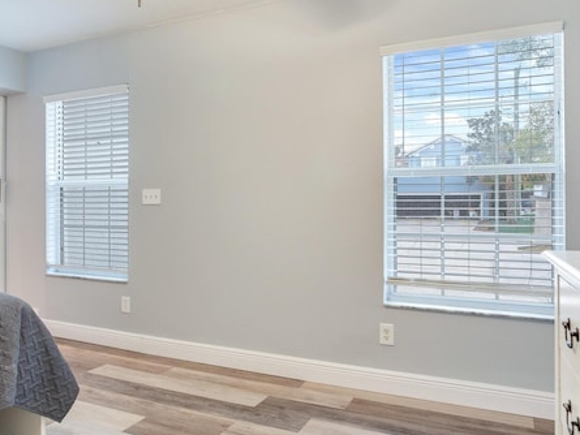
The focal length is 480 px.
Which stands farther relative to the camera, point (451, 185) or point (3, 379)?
point (451, 185)

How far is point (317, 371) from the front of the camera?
9.59 ft

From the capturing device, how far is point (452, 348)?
2644 mm

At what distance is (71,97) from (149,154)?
3.07 feet

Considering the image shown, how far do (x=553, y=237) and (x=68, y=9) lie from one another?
3.21 meters

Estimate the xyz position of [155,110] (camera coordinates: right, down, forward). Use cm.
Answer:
(-97, -78, 337)

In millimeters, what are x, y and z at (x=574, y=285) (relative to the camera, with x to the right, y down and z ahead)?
(722, 174, 1264)

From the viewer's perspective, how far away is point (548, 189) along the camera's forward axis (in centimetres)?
248

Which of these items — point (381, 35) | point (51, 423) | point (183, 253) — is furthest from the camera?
point (183, 253)

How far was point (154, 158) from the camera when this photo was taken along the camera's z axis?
11.1 feet

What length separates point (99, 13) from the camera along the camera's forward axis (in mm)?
3151

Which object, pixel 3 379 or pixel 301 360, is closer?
pixel 3 379

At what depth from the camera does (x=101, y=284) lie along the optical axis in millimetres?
3620

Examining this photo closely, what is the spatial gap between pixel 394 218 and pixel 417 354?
0.77 metres

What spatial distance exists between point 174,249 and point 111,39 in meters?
1.69

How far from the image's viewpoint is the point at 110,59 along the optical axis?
11.7 ft

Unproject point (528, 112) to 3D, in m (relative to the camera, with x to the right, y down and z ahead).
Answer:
(1.21, -0.53, 2.49)

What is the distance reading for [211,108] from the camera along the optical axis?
3185 mm

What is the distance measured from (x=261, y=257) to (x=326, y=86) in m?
1.13

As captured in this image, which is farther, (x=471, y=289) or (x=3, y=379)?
(x=471, y=289)

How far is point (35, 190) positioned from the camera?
385 centimetres

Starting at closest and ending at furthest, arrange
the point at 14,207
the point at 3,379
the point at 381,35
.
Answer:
1. the point at 3,379
2. the point at 381,35
3. the point at 14,207

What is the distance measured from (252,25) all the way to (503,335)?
2348 mm
